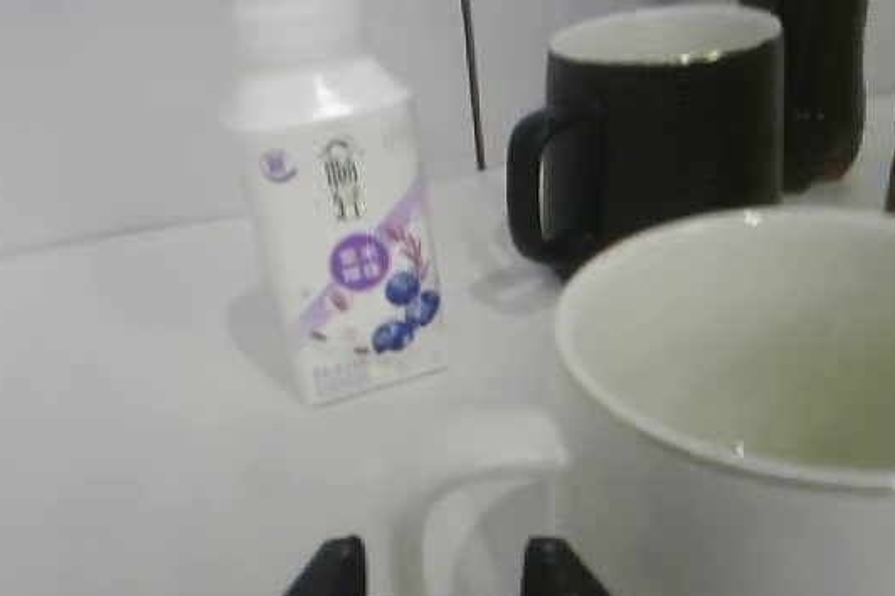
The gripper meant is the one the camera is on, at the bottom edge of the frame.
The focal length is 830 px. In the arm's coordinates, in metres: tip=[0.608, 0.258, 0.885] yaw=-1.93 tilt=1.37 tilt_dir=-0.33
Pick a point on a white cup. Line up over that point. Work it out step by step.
White cup: at (757, 558)
Where the gripper would land: below the image
Offset right in the image ≈ 0.041 m
Offset up in the image ≈ -0.008 m (as if seen from straight overhead; perspective puts the point's pixel above the landing spot)
Image right, in the arm's axes = (cos(yaw), sin(yaw)) = (cos(-1.93), sin(-1.93)) = (-0.352, -0.936)
Image up, in the arm's axes = (-sin(yaw), cos(yaw)) = (0.936, -0.352)
Move = offset right × image right + offset up × image up = 0.041 × (-0.352, -0.936) + (-0.008) × (0.936, -0.352) = (-0.022, -0.036) m
Goal = tip + move = (0.608, 0.258) + (-0.022, -0.036) = (0.586, 0.222) m
Distance to move = √((-0.022)² + (-0.036)²) = 0.042 m
Already lined up (within 0.02 m)? 0.042 ≥ 0.02, so no
